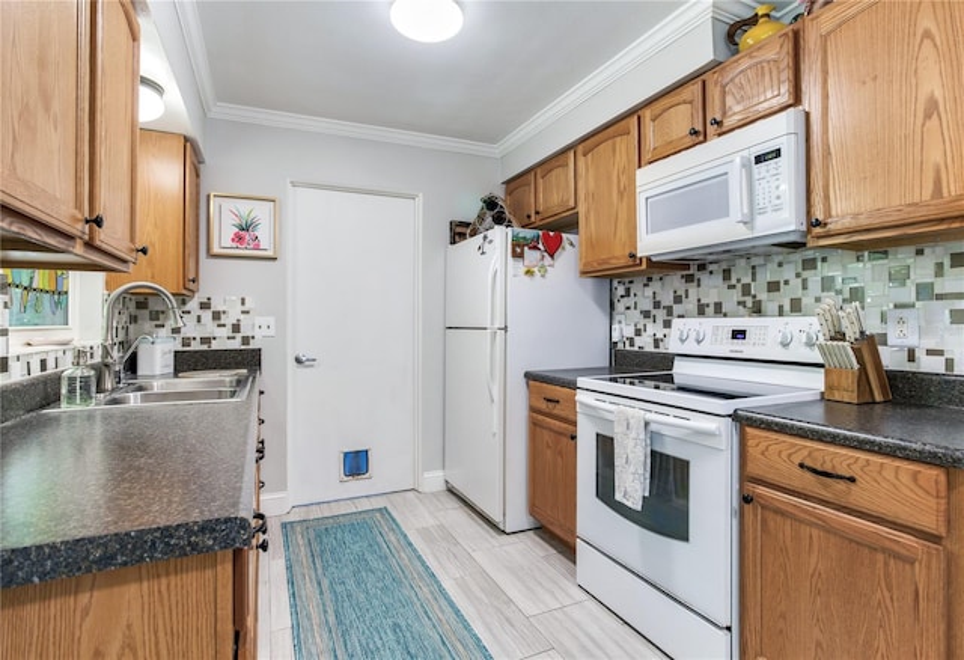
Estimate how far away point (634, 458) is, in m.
1.82
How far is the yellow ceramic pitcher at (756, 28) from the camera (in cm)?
190.5
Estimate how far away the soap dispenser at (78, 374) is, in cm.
162.5
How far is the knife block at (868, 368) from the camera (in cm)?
165.4
